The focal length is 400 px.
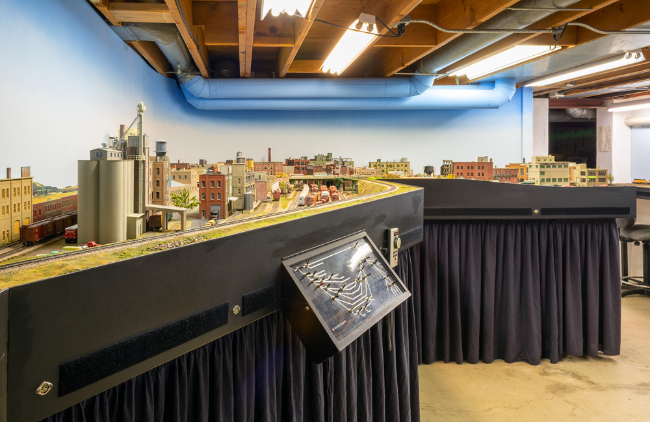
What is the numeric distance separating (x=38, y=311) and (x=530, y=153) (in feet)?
29.3

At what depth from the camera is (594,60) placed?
238 inches

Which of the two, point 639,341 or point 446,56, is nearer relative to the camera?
point 639,341

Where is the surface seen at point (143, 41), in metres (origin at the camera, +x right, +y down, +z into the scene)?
(-2.08, -1.94, 4.59)

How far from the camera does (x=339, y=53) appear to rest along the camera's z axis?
4.58 meters

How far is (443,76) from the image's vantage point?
6148mm

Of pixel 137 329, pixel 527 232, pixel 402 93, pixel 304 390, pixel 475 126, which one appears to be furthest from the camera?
pixel 475 126

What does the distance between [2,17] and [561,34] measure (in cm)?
456

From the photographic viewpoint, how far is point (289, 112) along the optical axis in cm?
749

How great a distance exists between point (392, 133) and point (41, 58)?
6000mm

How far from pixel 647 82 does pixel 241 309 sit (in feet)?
30.2

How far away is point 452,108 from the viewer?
24.3 feet

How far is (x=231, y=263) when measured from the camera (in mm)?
905

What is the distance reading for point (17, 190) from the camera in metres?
1.25

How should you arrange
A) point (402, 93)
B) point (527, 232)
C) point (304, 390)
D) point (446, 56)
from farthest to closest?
1. point (402, 93)
2. point (446, 56)
3. point (527, 232)
4. point (304, 390)

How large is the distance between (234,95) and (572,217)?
497 centimetres

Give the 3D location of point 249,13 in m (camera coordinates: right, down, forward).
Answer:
(-0.62, -1.63, 3.31)

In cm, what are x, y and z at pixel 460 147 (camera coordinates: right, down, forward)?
(271, -128, 802)

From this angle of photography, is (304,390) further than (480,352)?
No

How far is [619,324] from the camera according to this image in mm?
2943

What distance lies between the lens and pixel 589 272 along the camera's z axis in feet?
9.40

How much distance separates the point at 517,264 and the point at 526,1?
2222 millimetres

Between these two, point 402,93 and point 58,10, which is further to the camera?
point 402,93
